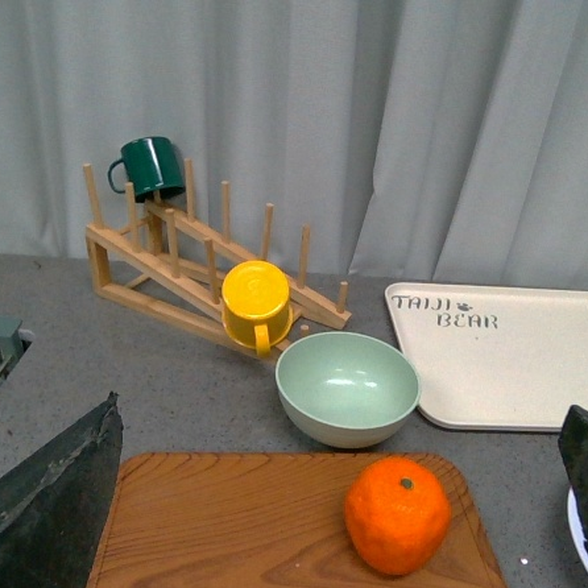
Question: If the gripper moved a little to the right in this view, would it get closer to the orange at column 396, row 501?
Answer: yes

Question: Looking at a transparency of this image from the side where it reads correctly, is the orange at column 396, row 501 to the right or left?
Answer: right

